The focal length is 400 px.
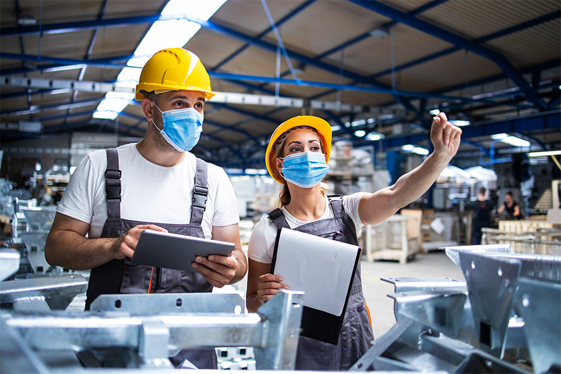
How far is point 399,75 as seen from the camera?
1161 centimetres

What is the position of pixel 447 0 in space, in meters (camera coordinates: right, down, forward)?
(3.19, -3.54, 7.63)

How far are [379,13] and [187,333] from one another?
342 inches

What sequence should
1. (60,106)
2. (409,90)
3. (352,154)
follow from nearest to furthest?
(352,154) < (409,90) < (60,106)

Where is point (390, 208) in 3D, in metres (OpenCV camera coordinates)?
(0.51, 0.10, 1.84)

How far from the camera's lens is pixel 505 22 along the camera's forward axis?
806 cm

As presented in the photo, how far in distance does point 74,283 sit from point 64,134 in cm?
2453

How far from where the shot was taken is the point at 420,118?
12055 mm

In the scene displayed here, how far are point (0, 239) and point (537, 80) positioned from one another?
11298 mm

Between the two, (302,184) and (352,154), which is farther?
(352,154)

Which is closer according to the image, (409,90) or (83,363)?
(83,363)

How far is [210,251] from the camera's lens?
1.32 meters

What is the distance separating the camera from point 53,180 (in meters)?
12.7

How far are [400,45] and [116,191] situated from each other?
31.3 feet

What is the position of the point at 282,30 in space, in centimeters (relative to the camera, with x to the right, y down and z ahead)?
(5, -395, 1009)

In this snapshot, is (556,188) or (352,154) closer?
(556,188)

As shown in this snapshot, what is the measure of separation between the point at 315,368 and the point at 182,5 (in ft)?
29.2

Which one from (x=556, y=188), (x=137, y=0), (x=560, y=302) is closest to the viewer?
(x=560, y=302)

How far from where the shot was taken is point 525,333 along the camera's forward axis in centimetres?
95

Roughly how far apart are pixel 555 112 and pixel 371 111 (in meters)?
4.63

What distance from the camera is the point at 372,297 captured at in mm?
6320

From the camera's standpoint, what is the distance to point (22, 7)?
7.28 meters

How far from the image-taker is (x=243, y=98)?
33.2 ft
